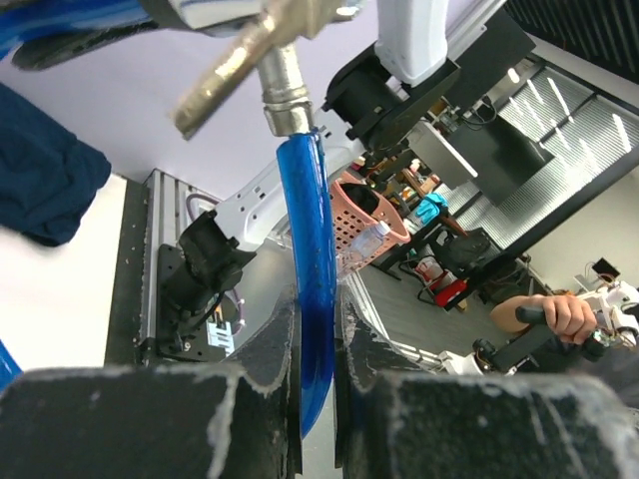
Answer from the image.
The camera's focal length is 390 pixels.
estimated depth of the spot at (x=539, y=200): 411.2cm.
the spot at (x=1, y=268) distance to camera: 41.5cm.
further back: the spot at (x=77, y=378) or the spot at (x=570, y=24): The spot at (x=570, y=24).
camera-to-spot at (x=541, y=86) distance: 432.8cm.
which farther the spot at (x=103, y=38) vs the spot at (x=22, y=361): The spot at (x=22, y=361).
